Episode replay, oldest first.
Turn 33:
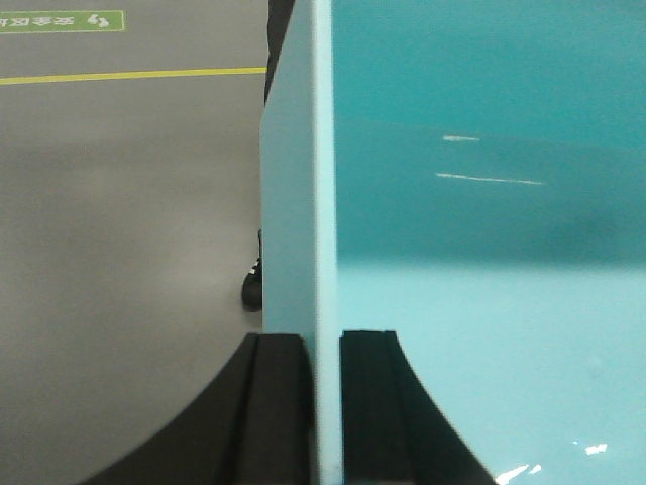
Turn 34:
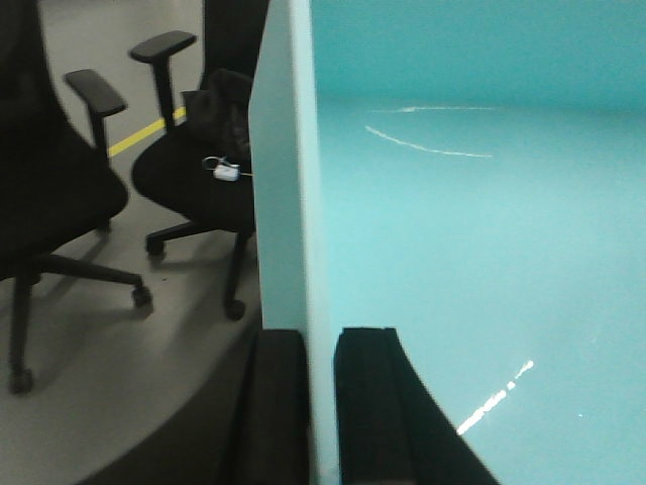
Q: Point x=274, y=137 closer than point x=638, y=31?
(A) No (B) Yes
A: B
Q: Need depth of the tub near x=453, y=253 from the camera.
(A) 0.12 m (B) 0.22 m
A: B
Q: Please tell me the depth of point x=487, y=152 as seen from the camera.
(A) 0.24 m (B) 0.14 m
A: A
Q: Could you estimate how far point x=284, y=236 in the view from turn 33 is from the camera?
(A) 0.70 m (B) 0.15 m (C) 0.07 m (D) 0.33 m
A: B
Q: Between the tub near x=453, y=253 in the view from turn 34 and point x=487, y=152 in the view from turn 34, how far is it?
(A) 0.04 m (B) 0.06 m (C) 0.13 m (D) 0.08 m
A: B
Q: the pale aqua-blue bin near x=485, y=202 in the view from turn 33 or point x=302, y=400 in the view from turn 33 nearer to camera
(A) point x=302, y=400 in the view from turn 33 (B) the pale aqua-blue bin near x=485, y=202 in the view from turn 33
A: A
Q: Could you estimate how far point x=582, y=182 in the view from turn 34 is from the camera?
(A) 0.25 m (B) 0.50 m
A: A
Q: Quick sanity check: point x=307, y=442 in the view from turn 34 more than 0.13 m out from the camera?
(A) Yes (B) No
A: B
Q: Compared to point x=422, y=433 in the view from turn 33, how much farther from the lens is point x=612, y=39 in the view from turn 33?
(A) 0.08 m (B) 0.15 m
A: B
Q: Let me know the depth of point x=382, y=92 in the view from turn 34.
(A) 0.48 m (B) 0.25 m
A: B
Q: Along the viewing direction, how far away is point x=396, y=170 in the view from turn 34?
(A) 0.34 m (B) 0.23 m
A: B
